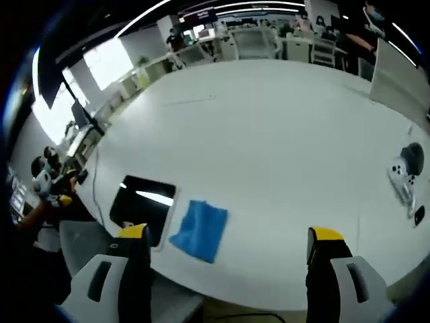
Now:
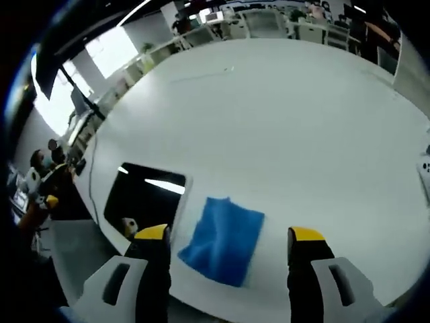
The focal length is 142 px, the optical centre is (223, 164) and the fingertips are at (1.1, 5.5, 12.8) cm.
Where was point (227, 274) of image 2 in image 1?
[202, 253]
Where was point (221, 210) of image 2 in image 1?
[199, 208]
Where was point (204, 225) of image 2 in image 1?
[188, 219]
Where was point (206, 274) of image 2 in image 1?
[188, 252]
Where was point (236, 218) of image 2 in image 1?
[209, 214]
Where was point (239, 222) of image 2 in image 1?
[211, 217]
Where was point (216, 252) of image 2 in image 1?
[195, 238]
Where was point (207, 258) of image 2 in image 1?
[189, 241]
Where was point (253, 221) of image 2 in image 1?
[220, 216]
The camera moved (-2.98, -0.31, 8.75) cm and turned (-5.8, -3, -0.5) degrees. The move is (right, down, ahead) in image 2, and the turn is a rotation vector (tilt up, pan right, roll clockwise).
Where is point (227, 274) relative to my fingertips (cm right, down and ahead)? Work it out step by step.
In image 1: (202, 253)
Lens distortion: too large to triangulate
Depth by eye ≈ 13.5 cm
Right of the camera ≈ 0.5 cm
Down from the camera ≈ 13.4 cm
From the fingertips = (right, down, depth) − fingertips = (0.5, 13.4, 13.5) − (1.1, 5.5, 12.8) = (-0.6, 7.9, 0.7) cm
Between the fingers? no
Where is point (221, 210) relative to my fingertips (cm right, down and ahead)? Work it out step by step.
In image 1: (199, 208)
Lens distortion: too large to triangulate
Depth by eye ≈ 17.7 cm
Right of the camera ≈ -0.2 cm
Down from the camera ≈ 5.9 cm
From the fingertips = (right, down, depth) − fingertips = (-0.2, 5.9, 17.7) − (1.1, 5.5, 12.8) = (-1.3, 0.4, 4.9) cm
Between the fingers? no
